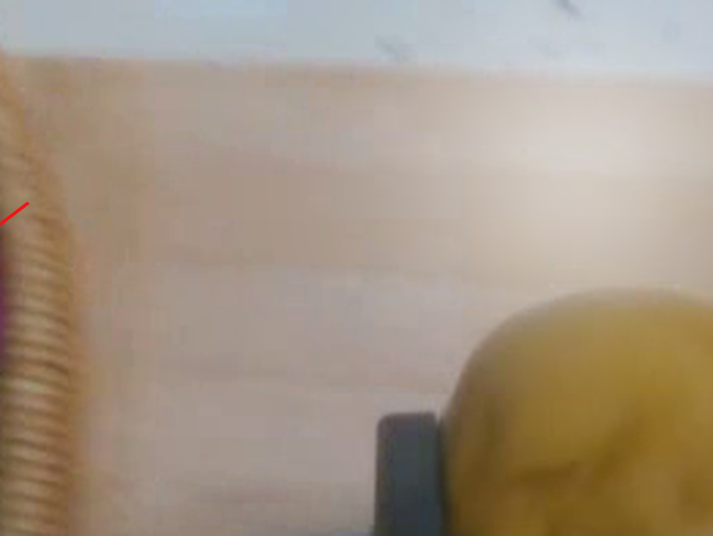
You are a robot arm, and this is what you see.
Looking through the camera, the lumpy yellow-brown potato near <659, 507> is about 151mm away.
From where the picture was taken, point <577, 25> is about 362mm away.
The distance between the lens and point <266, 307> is 348mm.
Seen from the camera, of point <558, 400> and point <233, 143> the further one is point <233, 143>.
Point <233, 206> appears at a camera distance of 355mm.
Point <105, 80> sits 368mm from the camera.
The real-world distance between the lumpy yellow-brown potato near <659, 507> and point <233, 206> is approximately 215mm.
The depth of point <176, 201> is 358mm.
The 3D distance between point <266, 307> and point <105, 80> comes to 66mm.
